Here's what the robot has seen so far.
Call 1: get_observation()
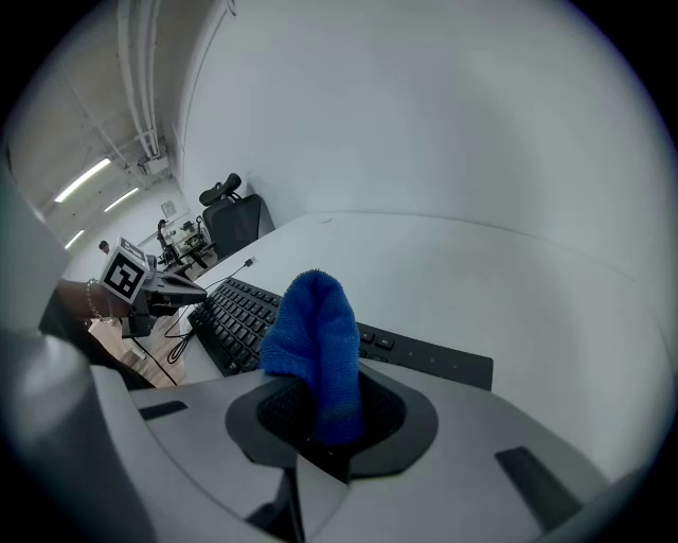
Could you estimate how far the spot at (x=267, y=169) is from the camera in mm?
approx. 701 mm
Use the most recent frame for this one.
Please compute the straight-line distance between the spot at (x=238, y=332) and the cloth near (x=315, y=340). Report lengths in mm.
approx. 152 mm
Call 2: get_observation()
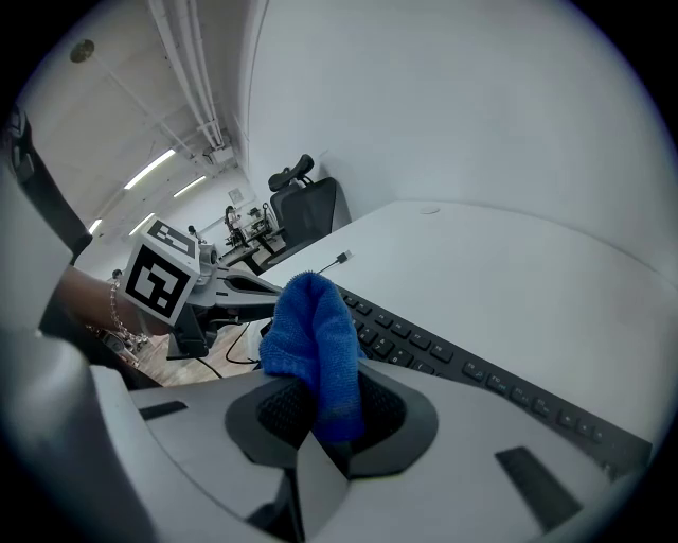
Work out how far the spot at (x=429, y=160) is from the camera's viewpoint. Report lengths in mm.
approx. 370 mm
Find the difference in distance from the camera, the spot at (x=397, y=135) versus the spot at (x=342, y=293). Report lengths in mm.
approx. 186 mm
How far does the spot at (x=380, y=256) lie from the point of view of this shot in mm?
approx. 296 mm
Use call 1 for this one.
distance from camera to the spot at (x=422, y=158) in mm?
approx. 315 mm
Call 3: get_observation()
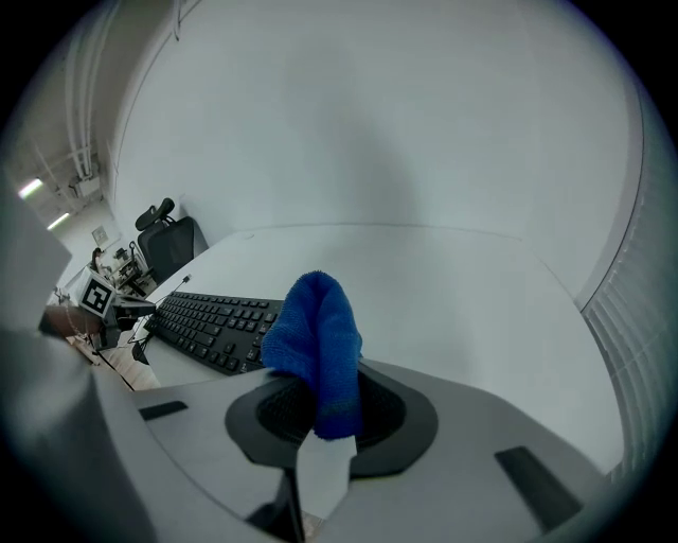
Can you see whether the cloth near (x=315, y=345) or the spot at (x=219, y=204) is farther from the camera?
the spot at (x=219, y=204)
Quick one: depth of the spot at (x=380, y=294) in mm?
approx. 253 mm
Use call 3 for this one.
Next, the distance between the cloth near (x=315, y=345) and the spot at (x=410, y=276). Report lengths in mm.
approx. 238 mm
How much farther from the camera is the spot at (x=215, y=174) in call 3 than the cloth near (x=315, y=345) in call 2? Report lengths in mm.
475 mm
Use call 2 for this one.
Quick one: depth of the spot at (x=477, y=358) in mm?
approx. 90 mm
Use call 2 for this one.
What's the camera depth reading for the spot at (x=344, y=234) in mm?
approx. 450 mm
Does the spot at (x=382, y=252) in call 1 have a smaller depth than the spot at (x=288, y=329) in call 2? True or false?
false
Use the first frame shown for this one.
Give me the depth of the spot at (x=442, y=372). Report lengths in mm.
approx. 100 mm
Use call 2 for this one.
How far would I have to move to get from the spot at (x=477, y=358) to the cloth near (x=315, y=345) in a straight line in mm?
approx. 121 mm
